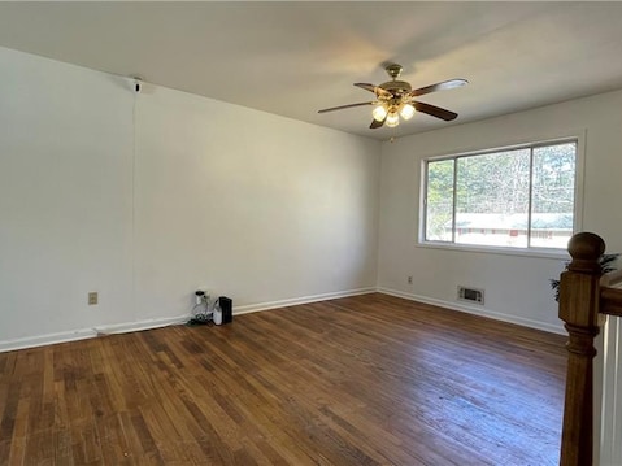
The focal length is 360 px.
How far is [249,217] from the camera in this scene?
4.47 m

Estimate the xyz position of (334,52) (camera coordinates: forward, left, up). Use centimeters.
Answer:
(281, -18, 141)

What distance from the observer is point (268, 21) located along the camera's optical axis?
2.43 metres

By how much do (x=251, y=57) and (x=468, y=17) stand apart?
5.37ft

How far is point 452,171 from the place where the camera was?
16.5 feet

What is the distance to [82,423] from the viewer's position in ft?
6.73

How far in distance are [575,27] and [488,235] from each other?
8.76 ft

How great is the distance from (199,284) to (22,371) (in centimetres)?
173

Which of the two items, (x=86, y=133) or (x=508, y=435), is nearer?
(x=508, y=435)

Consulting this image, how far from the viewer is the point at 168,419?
83.0 inches

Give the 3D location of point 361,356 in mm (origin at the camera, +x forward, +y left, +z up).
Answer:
(3134, -439, -1069)

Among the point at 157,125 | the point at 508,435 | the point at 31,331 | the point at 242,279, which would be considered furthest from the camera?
the point at 242,279

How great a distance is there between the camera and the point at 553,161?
4031 millimetres

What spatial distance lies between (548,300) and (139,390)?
13.4 ft

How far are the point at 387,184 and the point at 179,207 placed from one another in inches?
130

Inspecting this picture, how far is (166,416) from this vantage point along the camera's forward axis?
2144mm

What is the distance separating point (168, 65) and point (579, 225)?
435cm

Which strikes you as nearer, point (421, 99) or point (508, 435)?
point (508, 435)

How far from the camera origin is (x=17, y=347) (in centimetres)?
308

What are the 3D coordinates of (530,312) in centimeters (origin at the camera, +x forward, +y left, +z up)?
(412, -250, -90)

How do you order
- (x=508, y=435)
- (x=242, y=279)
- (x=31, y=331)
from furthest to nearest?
(x=242, y=279)
(x=31, y=331)
(x=508, y=435)

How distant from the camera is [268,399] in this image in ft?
7.77
